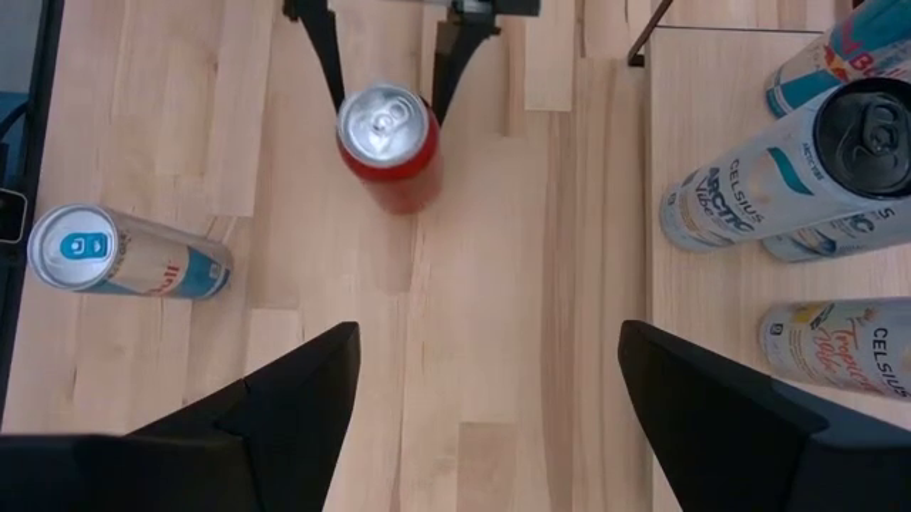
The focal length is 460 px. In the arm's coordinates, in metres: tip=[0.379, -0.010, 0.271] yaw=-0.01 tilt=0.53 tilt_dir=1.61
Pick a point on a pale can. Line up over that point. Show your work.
Pale can: at (836, 342)
Where the gripper would land: (474, 337)
Error right in the picture ≈ 0.207 m
Error up in the picture ≈ -0.003 m
Picture right, in the arm's axes = (cos(yaw), sin(yaw)) = (cos(-0.01), sin(-0.01)) = (1.000, -0.010)
Picture up, in the arm's axes = (-sin(yaw), cos(yaw)) = (0.010, 1.000)
Move = error right · picture right + error up · picture up = 0.207 · (1.000, -0.010) + (-0.003) · (0.010, 1.000) = (0.207, -0.005) m
New position = tip + move = (0.379, -0.010) + (0.207, -0.005) = (0.586, -0.015) m
Distance to move = √(0.207² + (-0.005)²) = 0.207 m
Lined up already (within 0.02 m)? 0.207 ≥ 0.02, so no
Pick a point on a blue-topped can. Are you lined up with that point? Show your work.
Blue-topped can: at (861, 50)
Where the gripper would land: (474, 337)
Error right in the picture ≈ 0.227 m
Error up in the picture ≈ 0.167 m
Picture right, in the arm's axes = (cos(yaw), sin(yaw)) = (cos(-0.01), sin(-0.01)) = (1.000, -0.010)
Picture up, in the arm's axes = (-sin(yaw), cos(yaw)) = (0.010, 1.000)
Move = error right · picture right + error up · picture up = 0.227 · (1.000, -0.010) + 0.167 · (0.010, 1.000) = (0.229, 0.165) m
New position = tip + move = (0.379, -0.010) + (0.229, 0.165) = (0.608, 0.155) m
Distance to move = √(0.229² + 0.165²) = 0.282 m
Lined up (within 0.02 m)? 0.282 ≥ 0.02, so no
